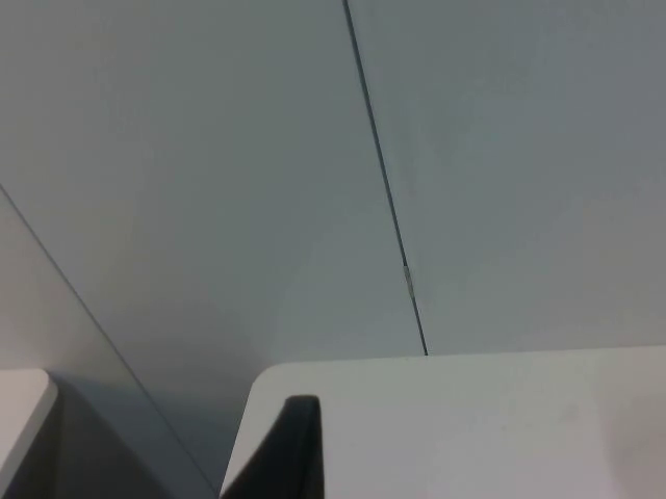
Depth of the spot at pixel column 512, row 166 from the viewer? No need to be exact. 55 centimetres.
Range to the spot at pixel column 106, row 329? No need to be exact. 79 centimetres.
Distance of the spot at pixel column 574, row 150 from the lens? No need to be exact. 53 centimetres.
